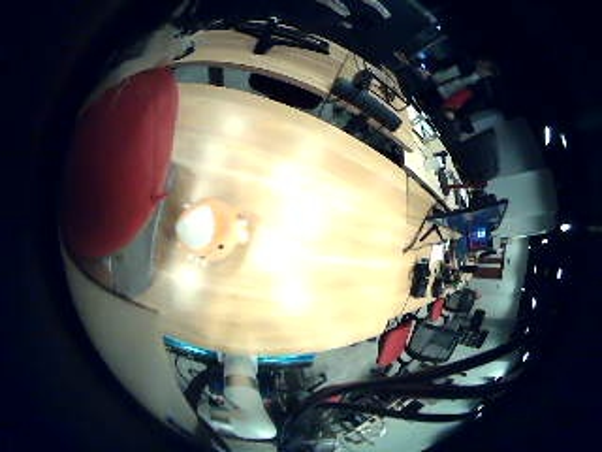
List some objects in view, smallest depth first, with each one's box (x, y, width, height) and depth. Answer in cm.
orange and white toy: [175, 198, 73, 64], 19.2 cm
black office chair: [248, 73, 76, 38], 64.4 cm

